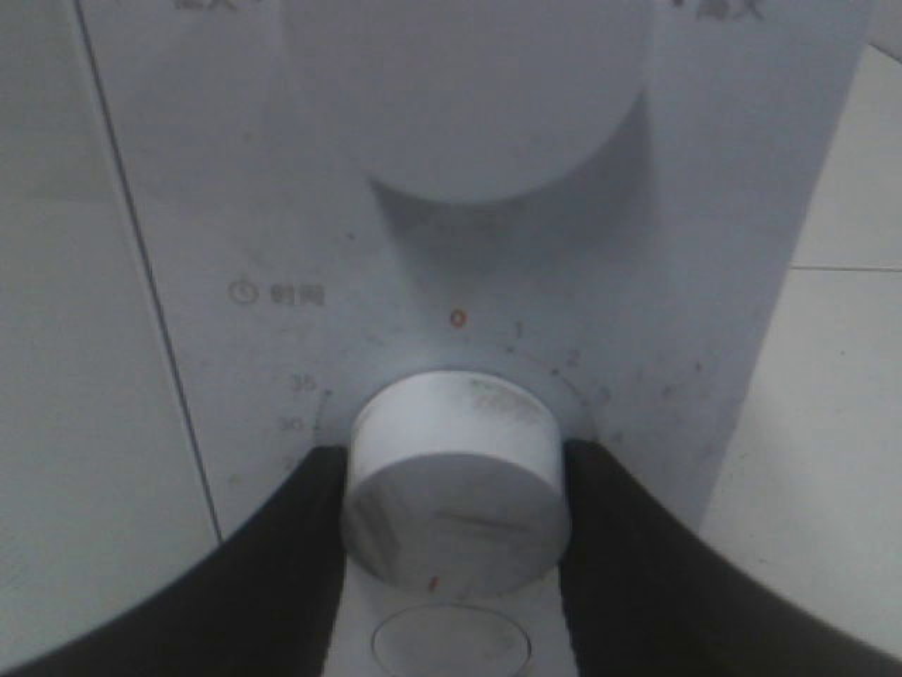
Is the white timer knob seen at (460, 480) at a distance of less than 4 centimeters from the tips of the gripper fingers? Write 1 for yes and 0 for no.
=> 1
Along the approach axis only, how far from the fingertips to the round button seen at (451, 642)?
=> 1.8 centimeters
Do the fingers need to come up or go down in the wrist cam's view to aim at the round button seen at (451, 642)?
=> Down
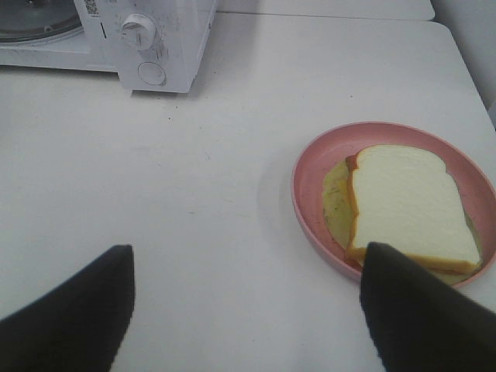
Is the pink plate seen at (310, 174) at a distance of less than 49 centimeters from the tips of the gripper fingers? Write 1 for yes and 0 for no.
=> 1
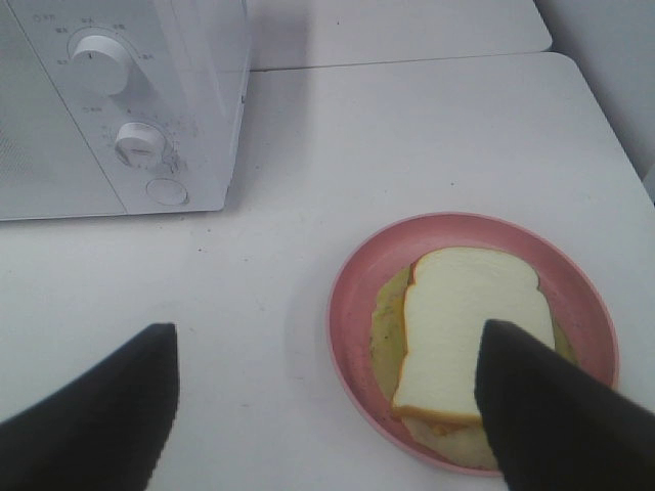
Is the round pink plate seen at (358, 297) at a distance of less than 10 centimeters from the tips of the gripper fingers? Write 1 for yes and 0 for no.
=> 0
